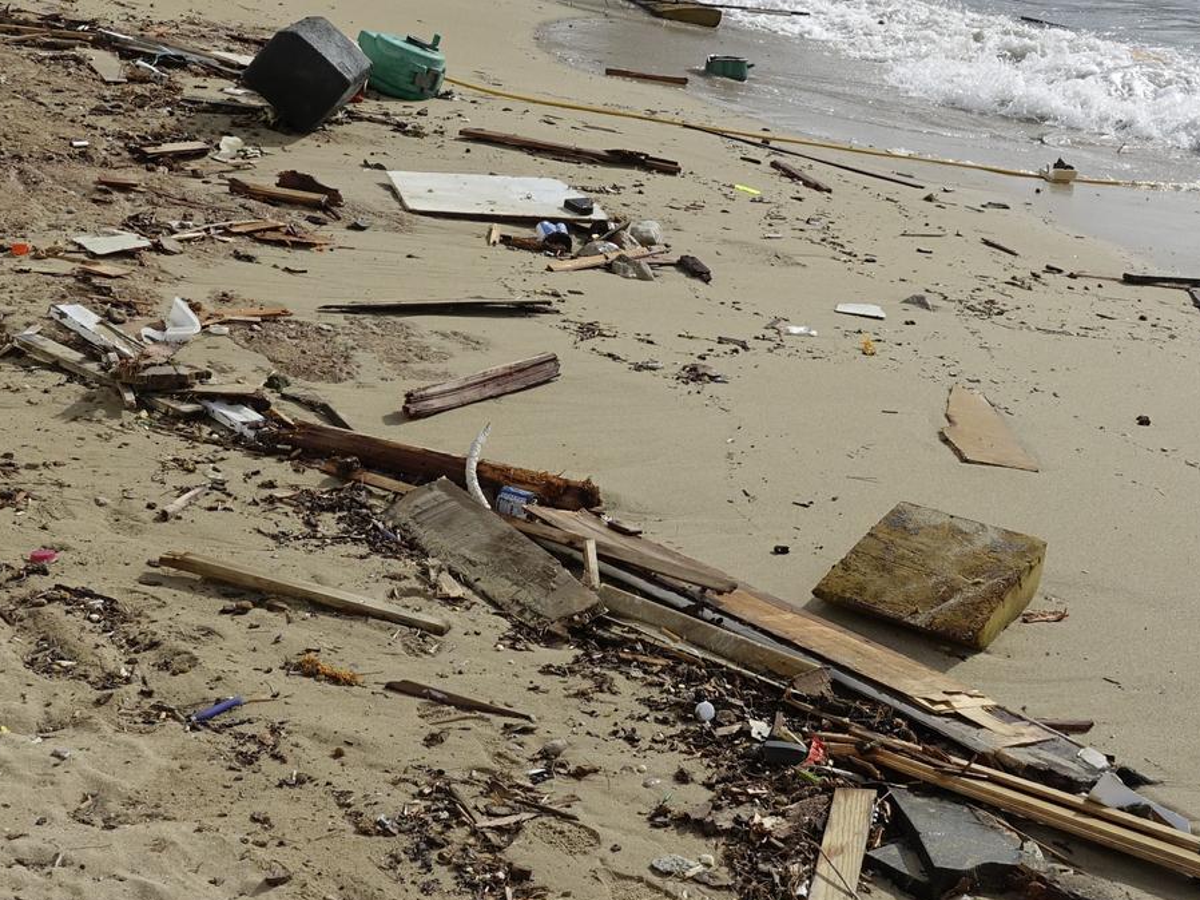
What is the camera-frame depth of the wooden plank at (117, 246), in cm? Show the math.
Edges: (76, 247), (154, 241)
Physical size across the line of sight ≈ 35.9 cm
Size in the image = √((154 - 76)² + (247 - 241)²) = 78 px
Focal length ≈ 1700 px
Distance = focal length × physical size / size in the image = 1700 × 35.9 / 78 = 782.4 cm
